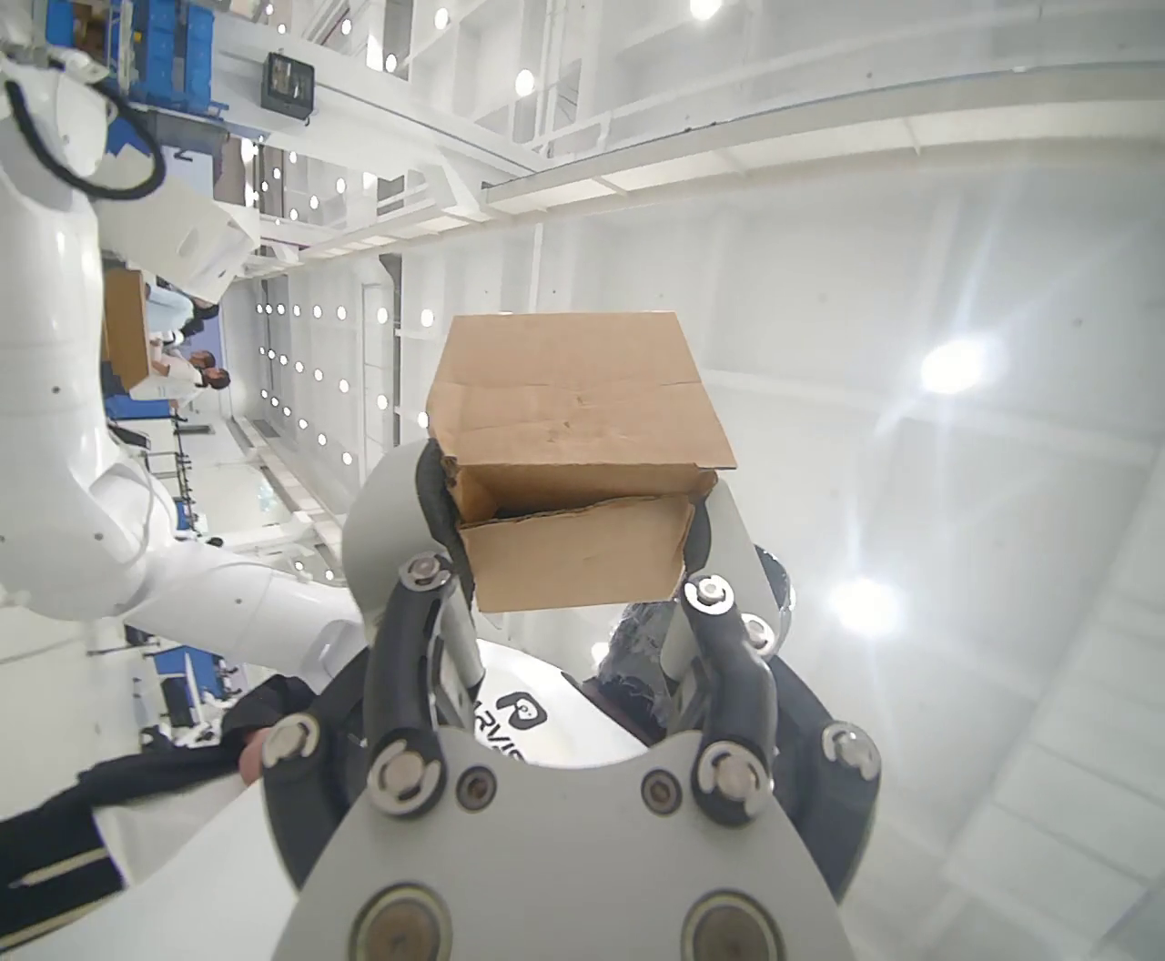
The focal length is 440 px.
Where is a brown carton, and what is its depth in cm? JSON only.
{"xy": [580, 435], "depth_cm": 11.4}
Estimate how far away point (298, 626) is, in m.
0.41
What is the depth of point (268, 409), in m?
8.68
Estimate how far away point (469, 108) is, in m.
6.59
